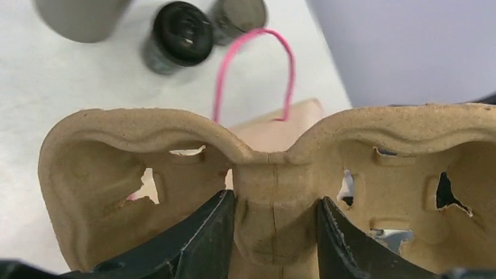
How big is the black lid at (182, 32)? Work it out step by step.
Actual size ~ 8.1 cm
Endpoints: (160, 10), (206, 56)
Size in the image = sqrt((206 - 160)**2 + (56 - 10)**2) = 65 px
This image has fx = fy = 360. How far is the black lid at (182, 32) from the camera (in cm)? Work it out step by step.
Depth = focal length * actual size / size in the image = 360 * 8.1 / 65 = 44.9 cm
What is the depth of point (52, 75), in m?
0.458
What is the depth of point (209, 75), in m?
0.609
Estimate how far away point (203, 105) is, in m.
0.594
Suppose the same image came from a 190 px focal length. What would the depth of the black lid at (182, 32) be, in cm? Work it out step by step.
Depth = focal length * actual size / size in the image = 190 * 8.1 / 65 = 23.7 cm
